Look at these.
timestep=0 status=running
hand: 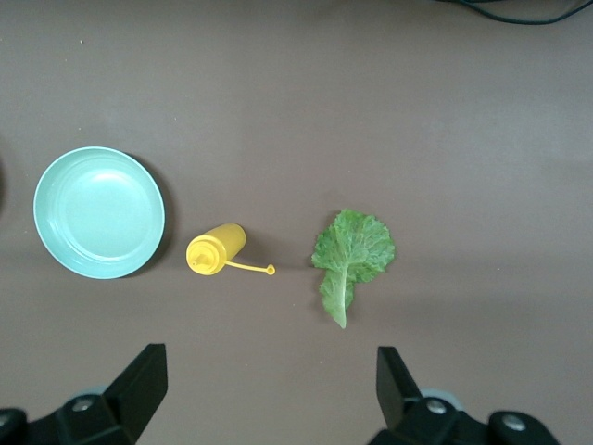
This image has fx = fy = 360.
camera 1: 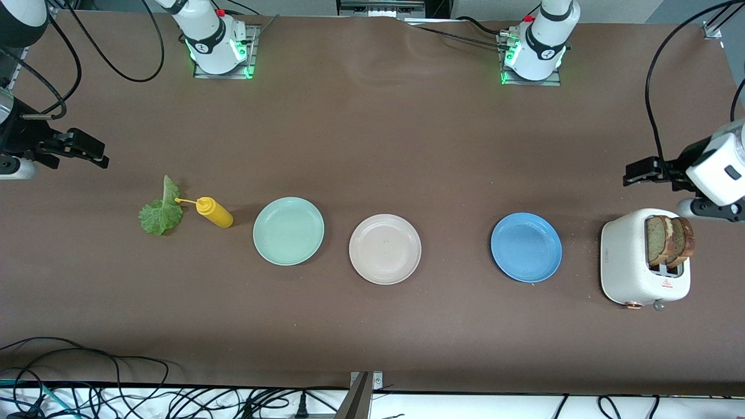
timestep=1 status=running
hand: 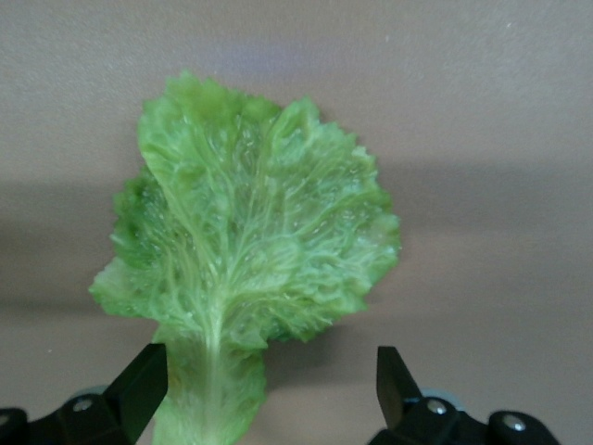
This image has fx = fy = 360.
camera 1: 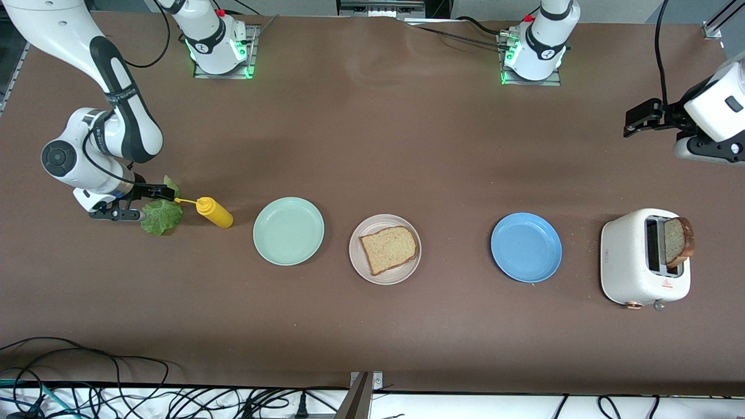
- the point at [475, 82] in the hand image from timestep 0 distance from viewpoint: 52.1 cm.
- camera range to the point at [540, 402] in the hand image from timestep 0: 57.9 cm.
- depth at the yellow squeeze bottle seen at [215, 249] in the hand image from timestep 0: 40.7 cm.
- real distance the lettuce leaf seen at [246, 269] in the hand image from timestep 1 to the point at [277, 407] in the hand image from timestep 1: 8.8 cm.
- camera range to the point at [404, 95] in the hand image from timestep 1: 14.5 cm.
